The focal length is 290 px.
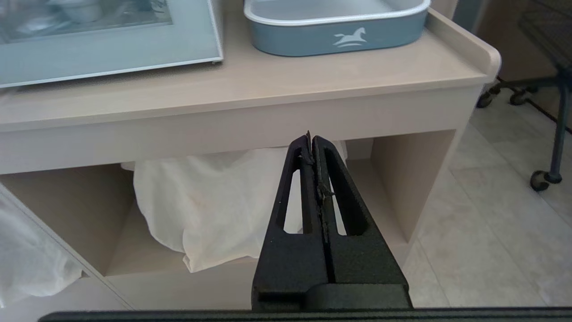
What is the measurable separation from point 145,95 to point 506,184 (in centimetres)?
157.5

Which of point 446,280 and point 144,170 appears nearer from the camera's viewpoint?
point 144,170

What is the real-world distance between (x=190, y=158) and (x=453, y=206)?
118.4cm

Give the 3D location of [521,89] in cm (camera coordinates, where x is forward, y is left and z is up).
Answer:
(175.5, -143.0, 43.2)

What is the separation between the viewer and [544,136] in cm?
157.8

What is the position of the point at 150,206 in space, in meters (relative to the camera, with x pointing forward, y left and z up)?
(0.689, 0.325, -0.108)

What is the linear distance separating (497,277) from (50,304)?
4.884 feet

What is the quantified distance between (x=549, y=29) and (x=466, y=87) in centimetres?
137.8

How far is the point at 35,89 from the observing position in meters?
0.474

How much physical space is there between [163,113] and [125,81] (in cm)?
11.9

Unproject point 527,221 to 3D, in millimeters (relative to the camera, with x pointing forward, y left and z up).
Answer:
(1236, -1033, -262)

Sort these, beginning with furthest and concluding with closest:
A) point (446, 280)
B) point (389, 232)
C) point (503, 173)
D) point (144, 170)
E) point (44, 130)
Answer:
point (503, 173), point (446, 280), point (389, 232), point (144, 170), point (44, 130)

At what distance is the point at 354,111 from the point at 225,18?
40.2 cm

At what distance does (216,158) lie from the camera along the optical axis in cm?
63.3

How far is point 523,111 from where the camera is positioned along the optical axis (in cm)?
172.7

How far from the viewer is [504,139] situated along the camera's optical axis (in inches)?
61.91

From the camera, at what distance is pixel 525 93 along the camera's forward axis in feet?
5.717

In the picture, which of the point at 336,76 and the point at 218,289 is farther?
the point at 218,289

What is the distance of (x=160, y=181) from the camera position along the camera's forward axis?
0.657 meters

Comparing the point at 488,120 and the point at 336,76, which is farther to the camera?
the point at 488,120

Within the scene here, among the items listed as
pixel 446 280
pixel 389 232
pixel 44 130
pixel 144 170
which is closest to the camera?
pixel 44 130

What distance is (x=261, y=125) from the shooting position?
1.499 ft

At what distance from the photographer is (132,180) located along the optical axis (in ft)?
3.060
